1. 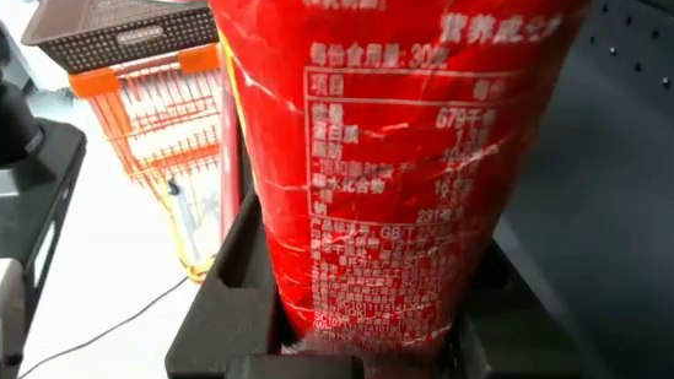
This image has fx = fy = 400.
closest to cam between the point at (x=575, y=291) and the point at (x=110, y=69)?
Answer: The point at (x=575, y=291)
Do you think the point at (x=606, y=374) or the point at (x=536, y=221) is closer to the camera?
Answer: The point at (x=606, y=374)
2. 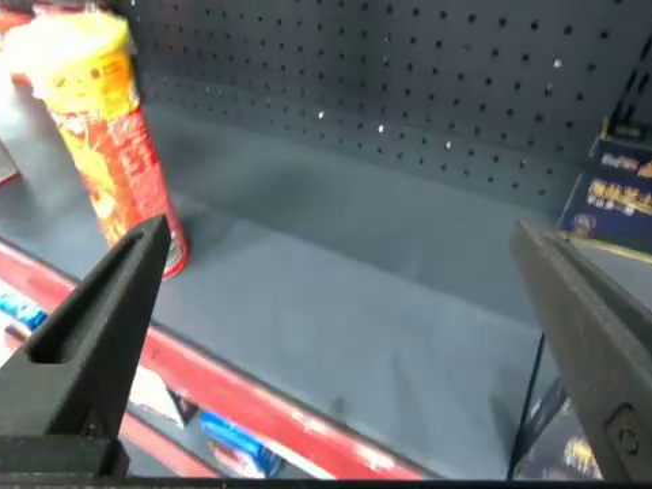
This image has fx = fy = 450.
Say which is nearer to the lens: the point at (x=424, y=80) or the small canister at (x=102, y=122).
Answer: The small canister at (x=102, y=122)
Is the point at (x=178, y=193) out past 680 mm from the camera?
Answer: No
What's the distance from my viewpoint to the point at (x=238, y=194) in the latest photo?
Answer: 472 mm
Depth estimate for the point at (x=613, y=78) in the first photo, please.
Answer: 316 mm
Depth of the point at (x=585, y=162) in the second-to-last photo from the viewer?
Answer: 267 mm
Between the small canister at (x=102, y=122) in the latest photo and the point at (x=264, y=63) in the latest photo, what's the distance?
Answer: 259 mm
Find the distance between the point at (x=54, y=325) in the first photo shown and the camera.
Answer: 1171 mm
